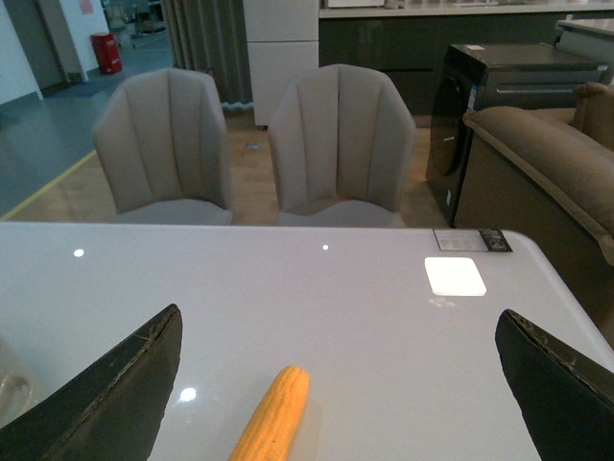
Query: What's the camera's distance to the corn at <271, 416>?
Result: 15.1 inches
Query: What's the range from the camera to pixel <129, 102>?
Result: 45.5 inches
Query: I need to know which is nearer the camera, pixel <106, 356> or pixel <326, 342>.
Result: pixel <106, 356>
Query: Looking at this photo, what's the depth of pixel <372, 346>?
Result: 21.1 inches
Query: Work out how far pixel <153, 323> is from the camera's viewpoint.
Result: 3.5 inches
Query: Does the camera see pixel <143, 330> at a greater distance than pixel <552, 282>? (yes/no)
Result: no
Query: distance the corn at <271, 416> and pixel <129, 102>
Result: 43.0 inches
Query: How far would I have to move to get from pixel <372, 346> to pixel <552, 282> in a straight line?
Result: 14.1 inches
